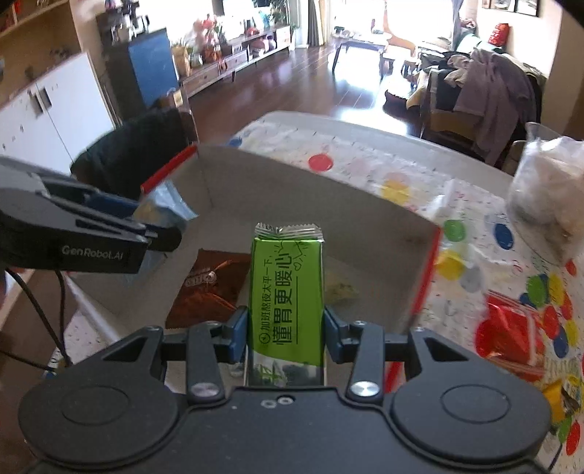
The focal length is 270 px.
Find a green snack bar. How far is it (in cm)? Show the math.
Location: (287, 295)
Edge pixels: (248, 304), (324, 306)
Apparent size = √((324 − 248)² + (306 − 304)²) = 76 px
Real size ≈ 3.9 cm
Depth = focal length × real size ÷ apparent size = 270 × 3.9 ÷ 76 = 13.9 cm
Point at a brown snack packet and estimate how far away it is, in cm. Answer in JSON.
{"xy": [210, 286], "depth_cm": 24.3}
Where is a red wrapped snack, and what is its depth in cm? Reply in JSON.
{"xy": [511, 335], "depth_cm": 20.2}
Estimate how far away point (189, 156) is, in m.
0.290
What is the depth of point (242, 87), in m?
2.563
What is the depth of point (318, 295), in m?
0.141
